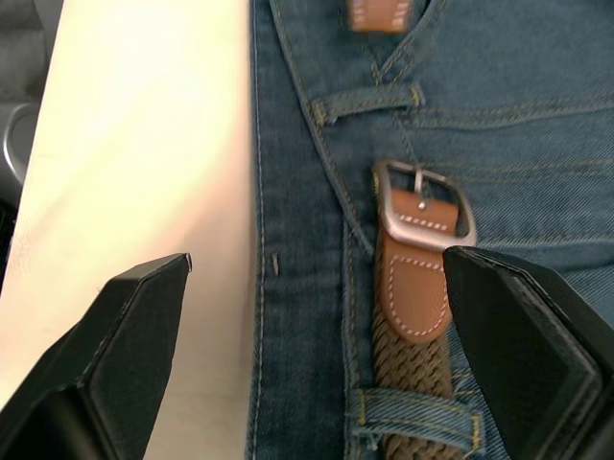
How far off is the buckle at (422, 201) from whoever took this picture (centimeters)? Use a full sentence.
Looking through the camera, the buckle at (422, 201) is about 14.3 centimeters away.

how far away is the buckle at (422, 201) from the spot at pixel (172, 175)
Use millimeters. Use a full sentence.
The segment joining the spot at pixel (172, 175) and the buckle at (422, 201) has a length of 102 millimeters.

